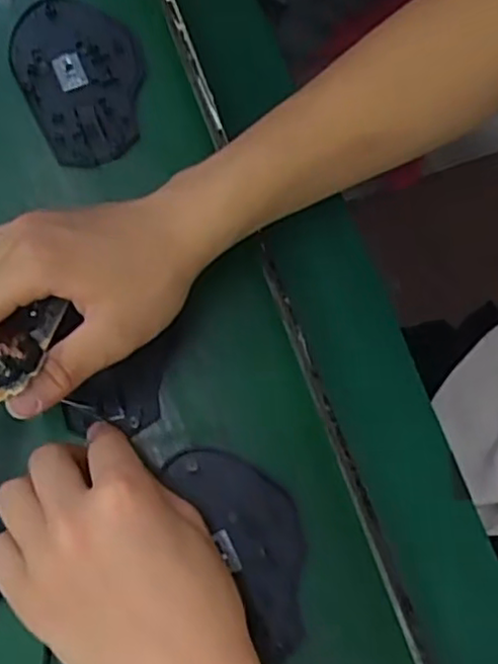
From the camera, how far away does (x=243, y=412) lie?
373 mm

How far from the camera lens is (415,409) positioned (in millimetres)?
377

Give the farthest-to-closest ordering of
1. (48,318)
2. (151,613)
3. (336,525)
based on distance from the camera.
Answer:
(336,525) → (48,318) → (151,613)

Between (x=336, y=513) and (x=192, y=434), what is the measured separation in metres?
0.086

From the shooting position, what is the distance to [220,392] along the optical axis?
37.7 centimetres

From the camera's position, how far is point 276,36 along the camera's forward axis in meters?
0.693

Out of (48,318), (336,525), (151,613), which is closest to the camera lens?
(151,613)

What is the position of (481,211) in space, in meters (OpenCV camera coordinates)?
(0.336, -0.175, 1.023)

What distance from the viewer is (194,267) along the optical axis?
34.6cm

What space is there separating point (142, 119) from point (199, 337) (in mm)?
136

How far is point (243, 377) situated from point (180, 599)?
138 mm

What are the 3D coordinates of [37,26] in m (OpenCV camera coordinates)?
(-0.131, -0.189, 0.423)

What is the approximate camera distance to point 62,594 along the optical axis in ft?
0.901

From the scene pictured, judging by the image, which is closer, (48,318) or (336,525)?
(48,318)

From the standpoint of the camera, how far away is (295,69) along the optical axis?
28.57 inches

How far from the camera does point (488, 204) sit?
3.345 feet

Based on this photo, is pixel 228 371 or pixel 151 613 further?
pixel 228 371

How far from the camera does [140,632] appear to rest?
26.8 centimetres

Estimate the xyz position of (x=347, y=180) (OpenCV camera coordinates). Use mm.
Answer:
(52, -81, 374)

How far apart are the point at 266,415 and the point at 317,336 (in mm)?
54

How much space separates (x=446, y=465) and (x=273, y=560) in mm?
106

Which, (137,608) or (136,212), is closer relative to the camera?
(137,608)

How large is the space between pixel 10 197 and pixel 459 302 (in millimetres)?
898
